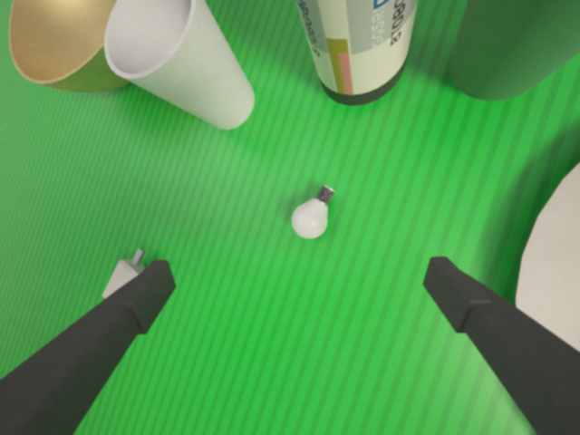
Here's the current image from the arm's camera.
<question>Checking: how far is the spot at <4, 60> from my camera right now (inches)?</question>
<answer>14.9 inches</answer>
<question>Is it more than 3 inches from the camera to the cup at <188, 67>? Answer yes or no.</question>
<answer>yes</answer>
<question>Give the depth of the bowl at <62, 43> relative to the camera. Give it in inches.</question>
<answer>10.6 inches</answer>
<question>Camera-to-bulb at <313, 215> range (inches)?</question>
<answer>6.2 inches</answer>
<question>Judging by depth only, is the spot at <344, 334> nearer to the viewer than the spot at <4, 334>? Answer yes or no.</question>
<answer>yes</answer>
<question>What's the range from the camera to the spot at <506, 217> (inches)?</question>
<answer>5.6 inches</answer>
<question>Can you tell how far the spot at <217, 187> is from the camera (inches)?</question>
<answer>8.5 inches</answer>
